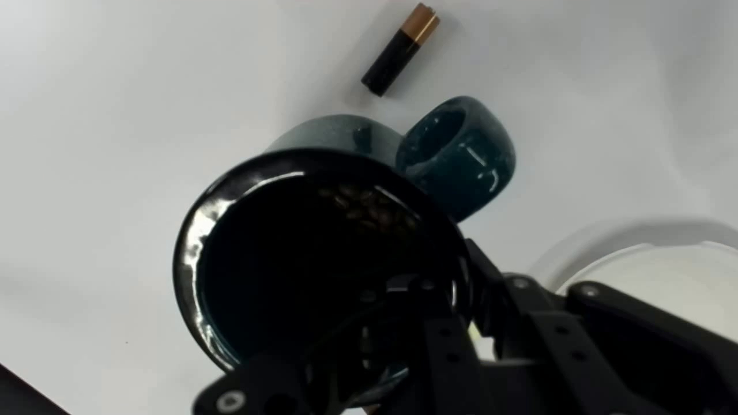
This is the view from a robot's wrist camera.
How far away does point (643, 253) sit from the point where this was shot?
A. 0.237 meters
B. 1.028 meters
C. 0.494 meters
A
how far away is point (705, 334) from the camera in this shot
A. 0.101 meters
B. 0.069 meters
A
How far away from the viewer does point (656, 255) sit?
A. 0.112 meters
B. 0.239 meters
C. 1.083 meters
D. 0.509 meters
B
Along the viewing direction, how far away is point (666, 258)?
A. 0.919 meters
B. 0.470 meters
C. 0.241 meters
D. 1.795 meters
C
